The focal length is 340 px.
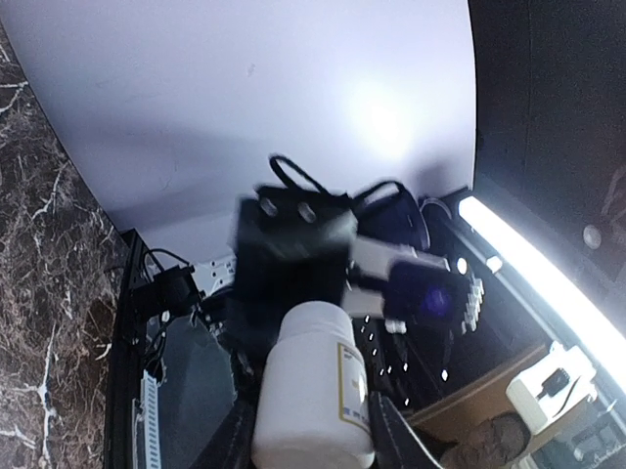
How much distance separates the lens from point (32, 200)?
37.8cm

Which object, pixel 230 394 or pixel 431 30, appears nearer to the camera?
pixel 431 30

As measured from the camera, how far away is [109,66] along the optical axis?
1.684ft

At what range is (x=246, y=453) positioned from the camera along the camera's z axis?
2.94 inches

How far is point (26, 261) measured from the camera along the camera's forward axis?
1.087ft

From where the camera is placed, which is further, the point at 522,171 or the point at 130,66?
the point at 522,171

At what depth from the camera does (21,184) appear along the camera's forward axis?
1.175ft

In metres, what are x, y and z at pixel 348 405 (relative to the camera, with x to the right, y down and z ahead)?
(0.012, 0.044, 0.079)

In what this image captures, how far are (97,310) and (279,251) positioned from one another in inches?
17.44

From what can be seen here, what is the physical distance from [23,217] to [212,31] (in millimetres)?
460

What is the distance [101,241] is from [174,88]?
32.8 centimetres

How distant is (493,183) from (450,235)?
9.219 ft

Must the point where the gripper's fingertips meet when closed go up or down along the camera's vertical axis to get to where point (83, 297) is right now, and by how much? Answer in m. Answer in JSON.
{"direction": "down", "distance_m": 0.041}

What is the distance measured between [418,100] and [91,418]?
0.885m

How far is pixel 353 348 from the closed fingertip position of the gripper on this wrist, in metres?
0.025

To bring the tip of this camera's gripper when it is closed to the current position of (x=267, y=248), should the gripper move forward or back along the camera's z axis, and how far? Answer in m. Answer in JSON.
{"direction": "forward", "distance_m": 0.083}

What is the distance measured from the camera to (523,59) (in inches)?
87.74

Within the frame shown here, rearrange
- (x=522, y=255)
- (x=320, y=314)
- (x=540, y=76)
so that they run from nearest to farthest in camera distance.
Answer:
(x=320, y=314), (x=522, y=255), (x=540, y=76)

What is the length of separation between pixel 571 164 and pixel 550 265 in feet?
8.361

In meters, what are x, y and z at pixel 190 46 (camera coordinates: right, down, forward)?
(-0.217, -0.361, 0.544)

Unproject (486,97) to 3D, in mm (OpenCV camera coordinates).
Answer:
(1714, -1304, 2652)

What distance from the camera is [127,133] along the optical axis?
60.3cm

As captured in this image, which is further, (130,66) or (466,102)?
(466,102)

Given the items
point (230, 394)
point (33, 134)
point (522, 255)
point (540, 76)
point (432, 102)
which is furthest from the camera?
point (540, 76)

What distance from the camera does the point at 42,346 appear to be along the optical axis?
0.999 ft

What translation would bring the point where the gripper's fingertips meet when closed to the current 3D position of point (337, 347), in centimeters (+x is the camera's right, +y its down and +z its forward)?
(0.8, -2.0, 0.7)

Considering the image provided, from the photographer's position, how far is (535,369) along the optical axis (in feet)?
1.483
